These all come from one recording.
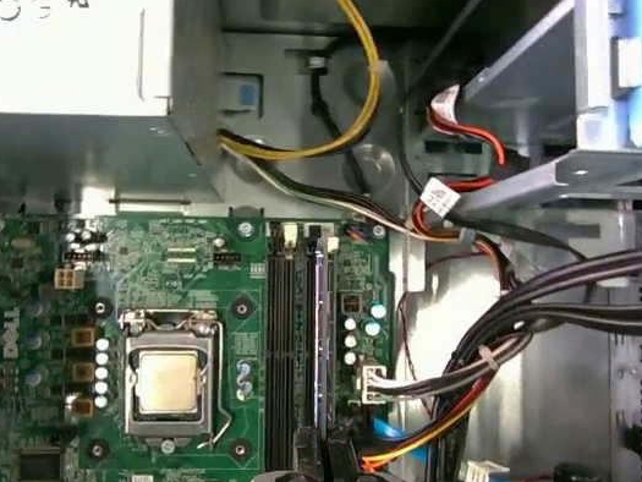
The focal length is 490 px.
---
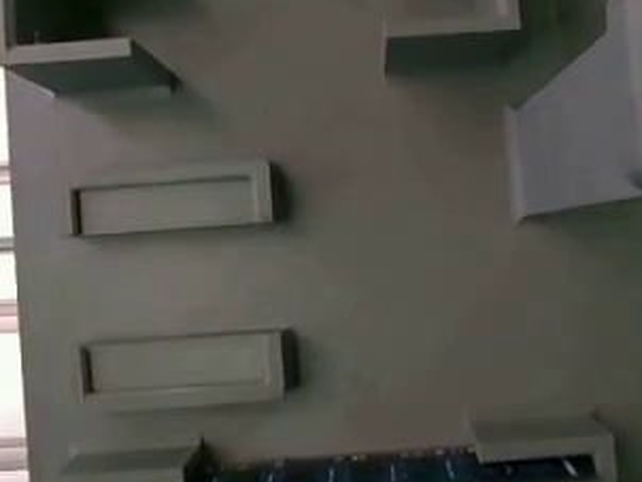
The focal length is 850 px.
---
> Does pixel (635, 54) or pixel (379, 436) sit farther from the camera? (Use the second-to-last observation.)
pixel (379, 436)
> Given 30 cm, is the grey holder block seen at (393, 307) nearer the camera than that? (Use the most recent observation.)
yes
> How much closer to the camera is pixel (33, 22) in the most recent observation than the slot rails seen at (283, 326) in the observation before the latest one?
4.2 cm
